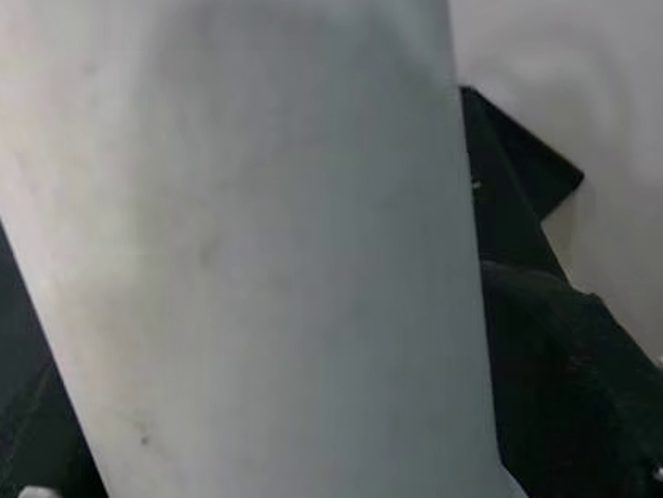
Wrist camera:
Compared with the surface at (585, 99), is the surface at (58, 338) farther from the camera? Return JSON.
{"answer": false}
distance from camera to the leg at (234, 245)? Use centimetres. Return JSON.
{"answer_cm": 5.1}
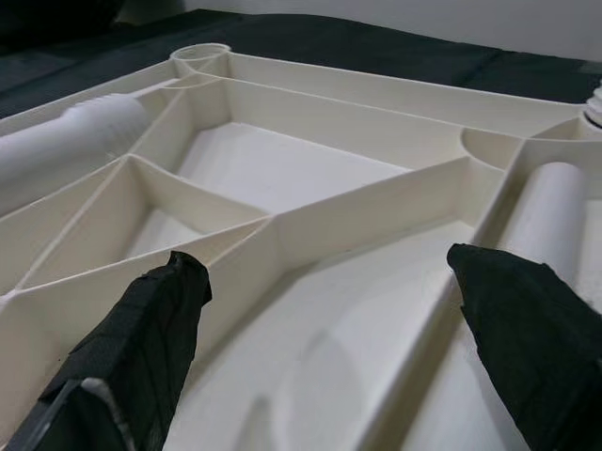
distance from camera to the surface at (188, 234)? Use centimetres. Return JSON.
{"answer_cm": 19.4}
